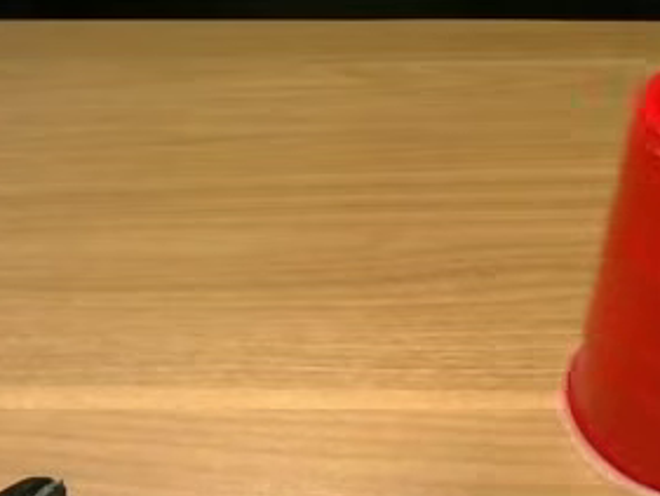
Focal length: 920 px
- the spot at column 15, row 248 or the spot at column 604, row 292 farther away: The spot at column 15, row 248.
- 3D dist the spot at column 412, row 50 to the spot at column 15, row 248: 26.0 centimeters.
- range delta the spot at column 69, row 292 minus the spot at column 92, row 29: -23.6 centimeters.
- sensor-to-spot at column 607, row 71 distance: 51.8 centimeters.
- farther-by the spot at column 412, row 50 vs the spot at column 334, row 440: 25.5 centimeters.
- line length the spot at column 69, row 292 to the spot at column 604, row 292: 22.3 centimeters.
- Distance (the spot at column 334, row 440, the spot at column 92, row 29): 41.1 centimeters.
